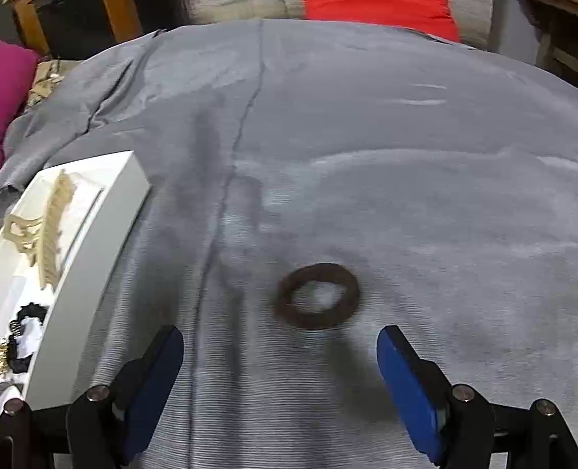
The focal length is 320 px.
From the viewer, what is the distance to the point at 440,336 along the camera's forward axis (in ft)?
0.49

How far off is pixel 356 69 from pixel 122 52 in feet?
1.51

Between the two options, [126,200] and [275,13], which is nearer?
[126,200]

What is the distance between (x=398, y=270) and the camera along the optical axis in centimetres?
18.4

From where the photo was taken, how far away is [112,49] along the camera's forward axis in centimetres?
50.1

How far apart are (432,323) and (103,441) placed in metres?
0.16

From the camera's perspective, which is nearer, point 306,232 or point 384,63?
point 306,232

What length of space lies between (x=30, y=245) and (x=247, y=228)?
0.619 ft

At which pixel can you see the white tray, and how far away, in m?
[82, 265], 0.172 m

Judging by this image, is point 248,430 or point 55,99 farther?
point 55,99

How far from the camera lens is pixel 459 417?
0.06 meters

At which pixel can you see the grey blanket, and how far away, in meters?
[431, 214], 0.210 meters

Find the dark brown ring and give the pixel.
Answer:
[318,296]

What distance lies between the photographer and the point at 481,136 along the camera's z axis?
10.57 inches

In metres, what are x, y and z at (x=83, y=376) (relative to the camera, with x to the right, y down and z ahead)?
(-0.130, 0.089, 0.154)

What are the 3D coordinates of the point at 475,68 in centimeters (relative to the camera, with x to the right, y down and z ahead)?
(32.0, -28.6, 41.4)

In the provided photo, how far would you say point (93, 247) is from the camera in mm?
184

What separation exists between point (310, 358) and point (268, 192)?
0.14 m

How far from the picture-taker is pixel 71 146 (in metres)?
0.40

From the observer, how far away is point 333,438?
12.4cm
